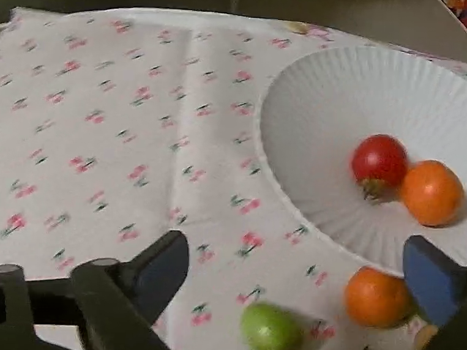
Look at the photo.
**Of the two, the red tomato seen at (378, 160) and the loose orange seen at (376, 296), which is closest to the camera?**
the loose orange

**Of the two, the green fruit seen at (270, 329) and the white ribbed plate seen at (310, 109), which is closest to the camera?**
the green fruit

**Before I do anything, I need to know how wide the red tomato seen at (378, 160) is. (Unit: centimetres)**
3.9 cm

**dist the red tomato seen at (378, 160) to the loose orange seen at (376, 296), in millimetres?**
93 mm

